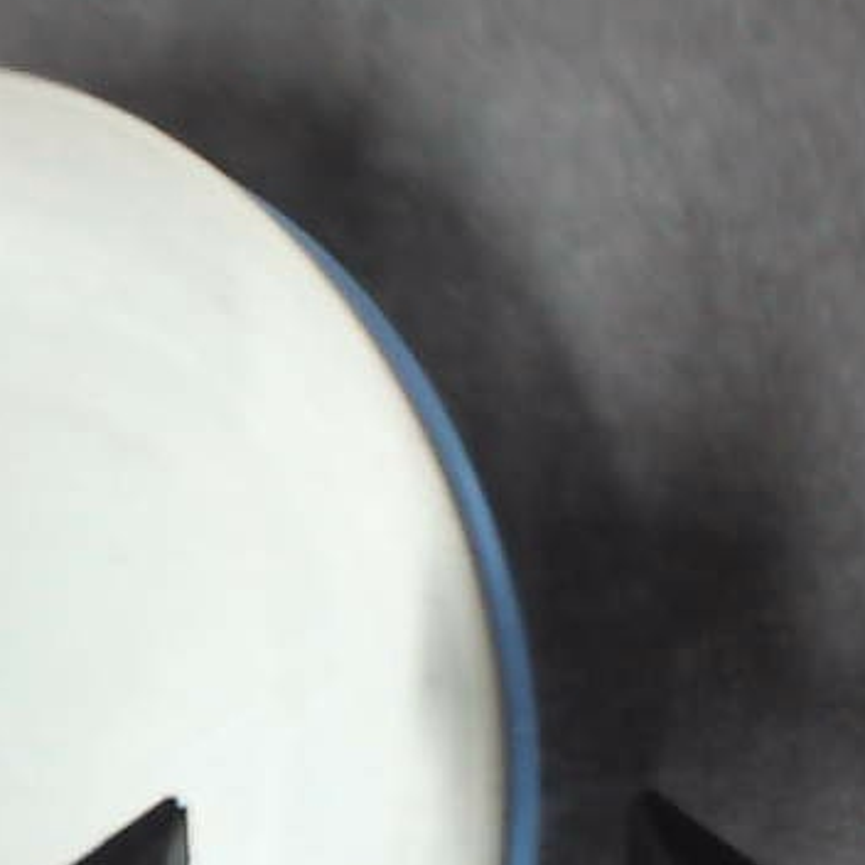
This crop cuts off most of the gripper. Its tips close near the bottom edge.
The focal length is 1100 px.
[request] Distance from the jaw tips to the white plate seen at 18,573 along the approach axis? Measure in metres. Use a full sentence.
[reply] The gripper's remaining advance to be level with the white plate seen at 18,573 is 0.072 m.
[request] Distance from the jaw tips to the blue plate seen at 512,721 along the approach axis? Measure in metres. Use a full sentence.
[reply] The gripper's remaining advance to be level with the blue plate seen at 512,721 is 0.013 m.
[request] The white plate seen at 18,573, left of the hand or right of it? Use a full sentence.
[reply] Relative to my fingers, the white plate seen at 18,573 is on my left.
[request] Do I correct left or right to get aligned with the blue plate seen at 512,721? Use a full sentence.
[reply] In the photo, the blue plate seen at 512,721 is found to the right of the gripper.
